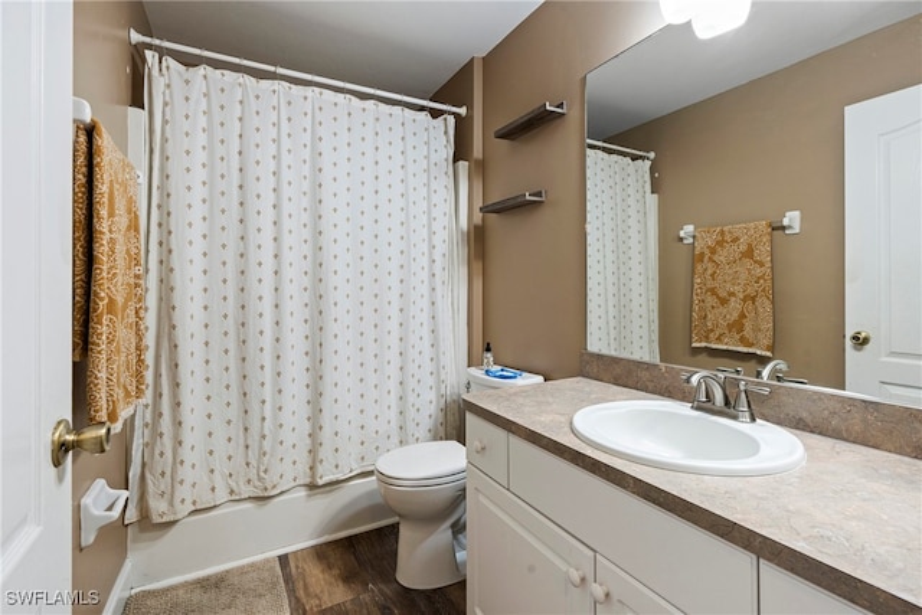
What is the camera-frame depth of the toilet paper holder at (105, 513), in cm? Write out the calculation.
Edge pixels: (110, 487), (80, 548)
True span parallel to the image plane: about 19.5 cm
Span in pixels = sqrt((110 - 80)^2 + (548 - 487)^2) = 68 px
Focal length: about 430 px
Distance from the camera = focal length * true span / span in pixels = 430 * 19.5 / 68 = 123.3 cm
